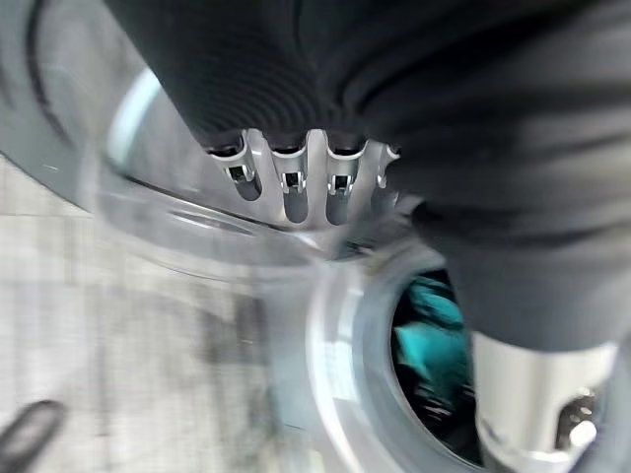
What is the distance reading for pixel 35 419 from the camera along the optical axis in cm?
40.9

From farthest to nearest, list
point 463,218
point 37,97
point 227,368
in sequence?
point 227,368
point 37,97
point 463,218

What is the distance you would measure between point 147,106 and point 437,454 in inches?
18.20

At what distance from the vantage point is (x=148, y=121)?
21.2cm

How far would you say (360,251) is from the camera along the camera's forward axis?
409 millimetres

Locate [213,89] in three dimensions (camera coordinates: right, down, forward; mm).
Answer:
(-22, -33, 62)

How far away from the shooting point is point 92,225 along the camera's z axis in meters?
0.503

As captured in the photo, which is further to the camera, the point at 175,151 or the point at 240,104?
the point at 175,151

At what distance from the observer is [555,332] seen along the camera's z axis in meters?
0.061

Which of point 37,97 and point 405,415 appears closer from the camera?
point 37,97

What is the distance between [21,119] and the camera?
8.15 inches

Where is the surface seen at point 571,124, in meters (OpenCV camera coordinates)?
(0.033, -0.017, 0.040)

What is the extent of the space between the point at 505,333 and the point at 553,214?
0.033 metres

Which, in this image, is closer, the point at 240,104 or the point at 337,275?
the point at 240,104

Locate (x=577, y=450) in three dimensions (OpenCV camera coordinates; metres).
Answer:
(0.072, 0.055, 0.086)

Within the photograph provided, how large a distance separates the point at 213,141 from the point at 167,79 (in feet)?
0.108

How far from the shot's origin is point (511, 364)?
74 mm

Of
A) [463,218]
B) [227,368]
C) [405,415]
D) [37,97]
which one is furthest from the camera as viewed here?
[227,368]

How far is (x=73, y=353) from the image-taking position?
45.3 centimetres

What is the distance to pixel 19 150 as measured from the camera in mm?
232

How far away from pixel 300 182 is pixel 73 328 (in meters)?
0.502

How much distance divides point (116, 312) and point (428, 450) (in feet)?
1.647

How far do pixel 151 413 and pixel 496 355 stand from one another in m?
0.576
